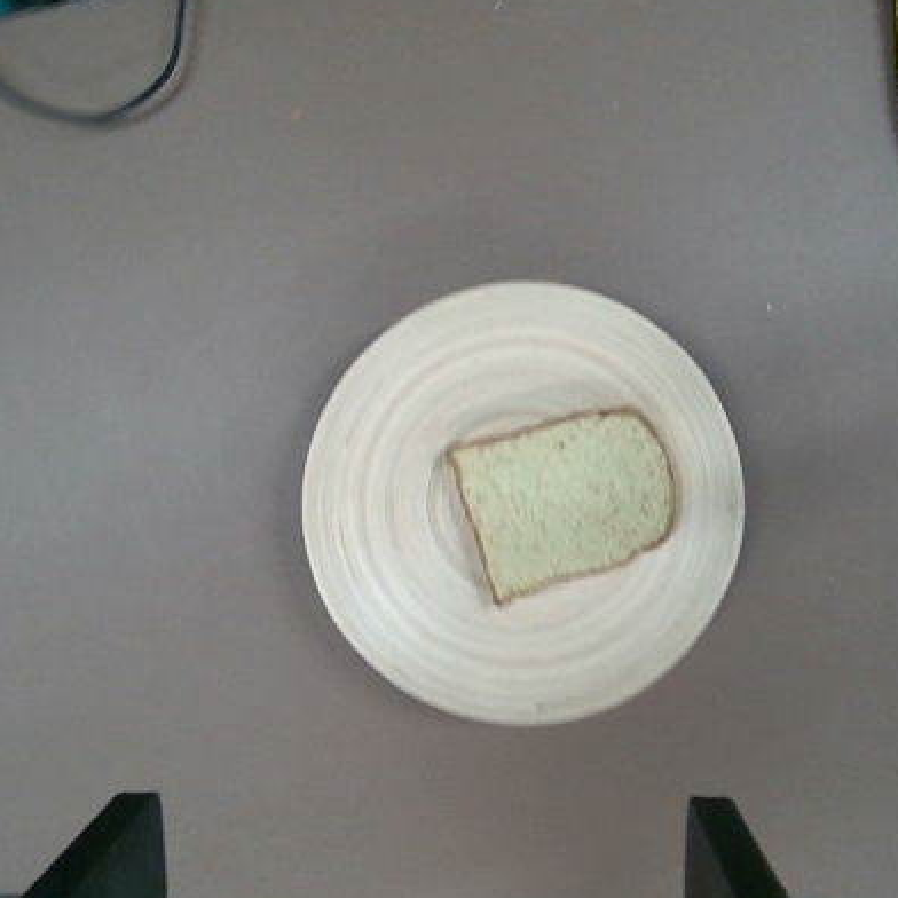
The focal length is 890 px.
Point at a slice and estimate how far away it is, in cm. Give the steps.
Pixel: (569, 498)
Edges: (471, 526), (670, 461)
Apparent size = √((670 - 471)² + (526 - 461)²) = 209 px
True size ≈ 14.7 cm
Distance = focal length · true size / apparent size = 890 · 14.7 / 209 = 62.6 cm
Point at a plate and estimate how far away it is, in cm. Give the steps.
Pixel: (502, 356)
Edges: (303, 502), (743, 502)
Apparent size = 743 - 303 = 440 px
True size ≈ 31.4 cm
Distance = focal length · true size / apparent size = 890 · 31.4 / 440 = 63.5 cm
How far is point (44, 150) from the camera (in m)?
0.594
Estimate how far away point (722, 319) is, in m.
0.643
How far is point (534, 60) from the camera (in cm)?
61.2
